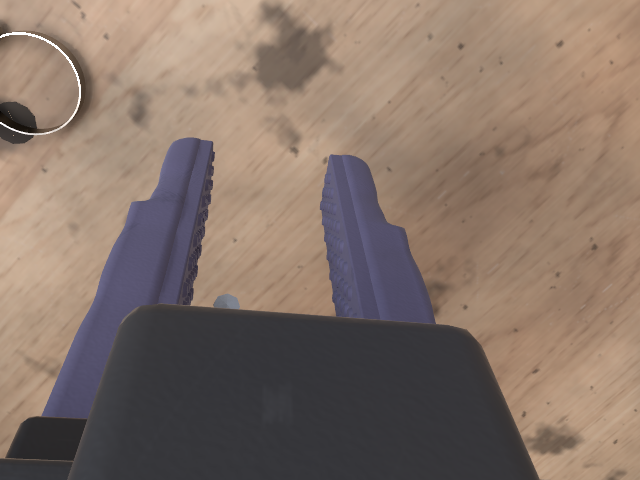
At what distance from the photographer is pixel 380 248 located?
124mm

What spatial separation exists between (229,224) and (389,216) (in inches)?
3.11

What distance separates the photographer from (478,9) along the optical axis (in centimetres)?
26.5

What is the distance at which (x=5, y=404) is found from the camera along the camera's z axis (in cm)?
31.7

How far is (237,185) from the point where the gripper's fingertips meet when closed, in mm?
121

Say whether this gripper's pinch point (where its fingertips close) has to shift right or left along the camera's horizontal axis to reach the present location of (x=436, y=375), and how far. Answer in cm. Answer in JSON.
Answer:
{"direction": "right", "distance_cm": 2.3}

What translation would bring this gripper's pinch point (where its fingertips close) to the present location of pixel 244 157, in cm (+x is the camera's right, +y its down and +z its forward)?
(-2.1, -2.0, 11.3)

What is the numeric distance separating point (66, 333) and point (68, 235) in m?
0.054

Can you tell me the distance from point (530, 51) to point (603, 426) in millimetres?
231

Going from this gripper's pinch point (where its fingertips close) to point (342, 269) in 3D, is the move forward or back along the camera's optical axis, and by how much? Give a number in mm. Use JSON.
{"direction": "back", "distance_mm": 43}

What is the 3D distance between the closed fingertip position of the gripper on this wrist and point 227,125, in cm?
11.5

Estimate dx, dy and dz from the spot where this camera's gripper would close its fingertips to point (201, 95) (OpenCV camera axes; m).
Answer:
(-0.039, -0.046, 0.101)

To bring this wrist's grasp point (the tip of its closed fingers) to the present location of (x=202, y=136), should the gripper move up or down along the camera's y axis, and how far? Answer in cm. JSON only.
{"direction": "up", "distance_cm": 2.9}

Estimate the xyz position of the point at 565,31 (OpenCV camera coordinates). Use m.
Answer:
(0.112, -0.095, 0.273)

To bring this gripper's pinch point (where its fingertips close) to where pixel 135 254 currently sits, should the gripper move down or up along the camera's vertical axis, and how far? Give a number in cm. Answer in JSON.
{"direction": "down", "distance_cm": 2.1}

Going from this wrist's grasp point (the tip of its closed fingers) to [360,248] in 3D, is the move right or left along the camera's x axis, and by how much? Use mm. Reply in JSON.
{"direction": "right", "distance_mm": 23}

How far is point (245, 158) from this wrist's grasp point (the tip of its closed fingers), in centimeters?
11.7

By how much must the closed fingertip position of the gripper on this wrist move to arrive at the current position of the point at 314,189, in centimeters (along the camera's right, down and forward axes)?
(1.2, -0.6, 12.2)

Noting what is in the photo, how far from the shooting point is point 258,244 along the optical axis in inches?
11.70

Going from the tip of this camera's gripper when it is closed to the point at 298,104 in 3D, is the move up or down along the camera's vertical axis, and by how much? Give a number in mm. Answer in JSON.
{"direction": "up", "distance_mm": 44}
